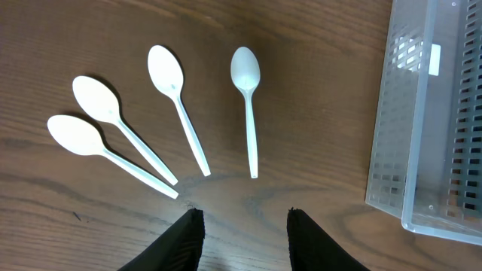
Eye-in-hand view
The distance from the fingertips to the white plastic spoon near <96, 98> is 27 cm.
The separation between the fingertips and the white handle near <139, 173> measures 23 cm.
